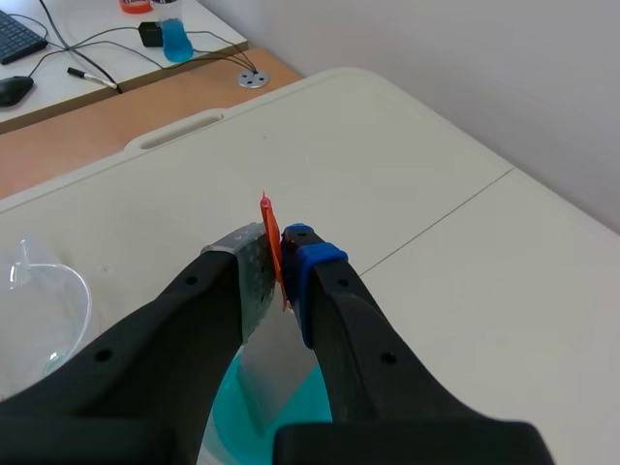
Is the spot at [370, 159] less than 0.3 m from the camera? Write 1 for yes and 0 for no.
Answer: 0
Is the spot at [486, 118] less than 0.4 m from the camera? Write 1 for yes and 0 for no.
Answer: 0
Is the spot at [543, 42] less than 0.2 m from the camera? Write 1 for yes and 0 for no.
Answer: 0
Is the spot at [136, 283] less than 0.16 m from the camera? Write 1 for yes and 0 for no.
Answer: 0
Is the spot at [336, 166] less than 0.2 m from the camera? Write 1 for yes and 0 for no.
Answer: 0
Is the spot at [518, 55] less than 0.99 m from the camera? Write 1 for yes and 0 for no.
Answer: 1
